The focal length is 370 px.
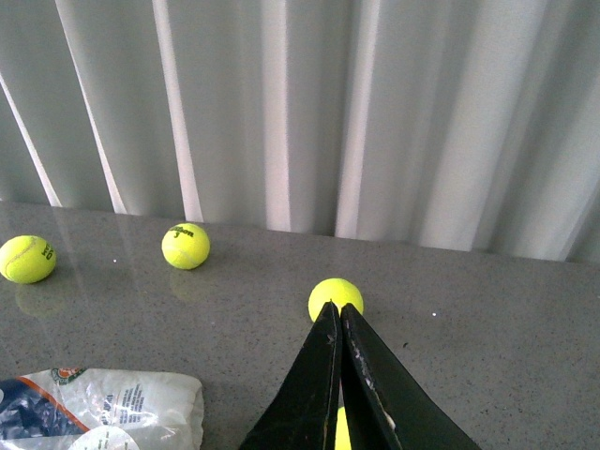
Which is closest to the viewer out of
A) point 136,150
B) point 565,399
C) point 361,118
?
point 565,399

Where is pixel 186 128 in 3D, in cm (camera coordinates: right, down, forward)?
(-18.1, -16.0, 59.0)

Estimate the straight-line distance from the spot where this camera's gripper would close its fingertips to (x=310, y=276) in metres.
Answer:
0.48

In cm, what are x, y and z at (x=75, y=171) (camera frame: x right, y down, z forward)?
(-42.9, -11.2, 70.6)

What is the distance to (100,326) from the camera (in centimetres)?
47.5

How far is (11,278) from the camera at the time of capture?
516mm

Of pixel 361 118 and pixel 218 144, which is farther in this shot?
pixel 218 144

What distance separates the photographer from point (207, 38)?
0.53m

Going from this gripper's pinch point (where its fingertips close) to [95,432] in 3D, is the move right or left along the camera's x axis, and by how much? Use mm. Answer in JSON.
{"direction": "left", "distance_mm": 157}

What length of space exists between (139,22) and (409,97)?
0.41 m

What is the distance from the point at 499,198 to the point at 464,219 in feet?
0.23

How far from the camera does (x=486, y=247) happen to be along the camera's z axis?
683 millimetres

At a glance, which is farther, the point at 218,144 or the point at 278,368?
the point at 218,144

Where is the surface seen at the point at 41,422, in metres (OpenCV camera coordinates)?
(-0.203, 0.151, 0.290)

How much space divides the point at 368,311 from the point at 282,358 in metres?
0.14

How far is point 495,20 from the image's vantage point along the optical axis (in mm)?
471

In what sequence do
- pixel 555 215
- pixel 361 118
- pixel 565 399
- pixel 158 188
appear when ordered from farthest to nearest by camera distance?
pixel 158 188 → pixel 555 215 → pixel 361 118 → pixel 565 399

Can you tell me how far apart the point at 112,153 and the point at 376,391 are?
68.7 cm

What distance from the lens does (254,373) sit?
41.8cm

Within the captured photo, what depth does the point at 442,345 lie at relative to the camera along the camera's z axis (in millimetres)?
461

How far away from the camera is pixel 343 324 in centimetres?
8.9

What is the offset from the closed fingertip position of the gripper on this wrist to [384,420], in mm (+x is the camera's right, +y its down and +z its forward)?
(6, 9, -39)

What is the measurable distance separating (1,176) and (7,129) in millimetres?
122

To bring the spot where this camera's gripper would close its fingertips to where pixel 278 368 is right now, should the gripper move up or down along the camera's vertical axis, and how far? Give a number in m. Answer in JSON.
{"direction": "down", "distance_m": 0.136}

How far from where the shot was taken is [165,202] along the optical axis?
2.402 ft

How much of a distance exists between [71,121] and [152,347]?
44.4cm

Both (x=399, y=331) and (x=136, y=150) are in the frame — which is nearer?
(x=399, y=331)
